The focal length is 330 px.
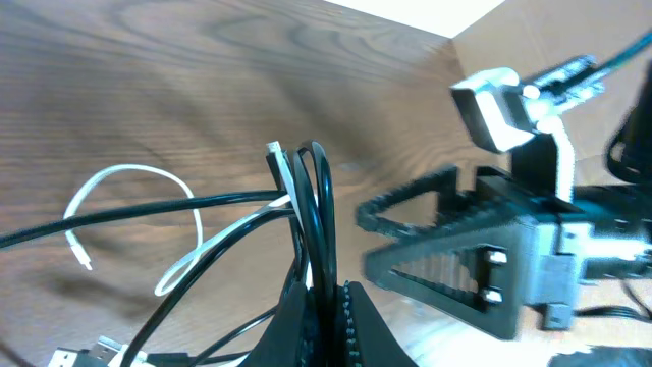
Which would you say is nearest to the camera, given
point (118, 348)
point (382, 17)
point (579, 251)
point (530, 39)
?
point (579, 251)

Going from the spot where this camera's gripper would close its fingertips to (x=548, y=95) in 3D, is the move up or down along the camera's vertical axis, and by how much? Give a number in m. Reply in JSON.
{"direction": "up", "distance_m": 0.078}

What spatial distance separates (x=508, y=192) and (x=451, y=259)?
0.050 m

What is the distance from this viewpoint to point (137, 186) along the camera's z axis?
0.316 metres

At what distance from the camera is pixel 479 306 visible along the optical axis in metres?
0.157

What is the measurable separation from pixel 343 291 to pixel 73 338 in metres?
0.281

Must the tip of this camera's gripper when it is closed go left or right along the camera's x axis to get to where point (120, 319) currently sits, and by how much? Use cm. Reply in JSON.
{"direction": "left", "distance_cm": 17.6}

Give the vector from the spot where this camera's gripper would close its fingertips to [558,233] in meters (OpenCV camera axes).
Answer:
(0.106, -0.011, 0.054)

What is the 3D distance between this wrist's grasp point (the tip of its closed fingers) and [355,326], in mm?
28

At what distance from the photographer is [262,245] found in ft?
1.244

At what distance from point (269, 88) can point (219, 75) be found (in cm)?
7.0

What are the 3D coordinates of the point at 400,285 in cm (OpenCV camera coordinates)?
(3.7, 5.1, 16.6)

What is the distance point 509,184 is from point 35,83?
0.387 meters

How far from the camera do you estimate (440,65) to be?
0.802 meters

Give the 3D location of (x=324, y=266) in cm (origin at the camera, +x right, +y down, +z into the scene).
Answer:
(-0.1, 2.3, 9.2)

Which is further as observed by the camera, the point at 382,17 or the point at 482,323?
the point at 382,17

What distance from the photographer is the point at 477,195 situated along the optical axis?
19.9 cm

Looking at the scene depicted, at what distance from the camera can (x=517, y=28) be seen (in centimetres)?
76.7

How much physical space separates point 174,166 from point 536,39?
0.808 metres

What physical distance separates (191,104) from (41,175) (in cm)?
15.5

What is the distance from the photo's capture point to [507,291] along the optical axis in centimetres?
14.9

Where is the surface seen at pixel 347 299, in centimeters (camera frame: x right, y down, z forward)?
(0.5, 2.9, 8.2)

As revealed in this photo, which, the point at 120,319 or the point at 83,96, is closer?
the point at 120,319

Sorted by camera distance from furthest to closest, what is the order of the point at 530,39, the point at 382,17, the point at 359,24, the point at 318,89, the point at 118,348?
the point at 530,39, the point at 382,17, the point at 359,24, the point at 318,89, the point at 118,348

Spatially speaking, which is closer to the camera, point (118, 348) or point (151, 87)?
point (118, 348)

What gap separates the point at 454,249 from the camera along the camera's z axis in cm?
15.5

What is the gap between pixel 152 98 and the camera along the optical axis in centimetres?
34.9
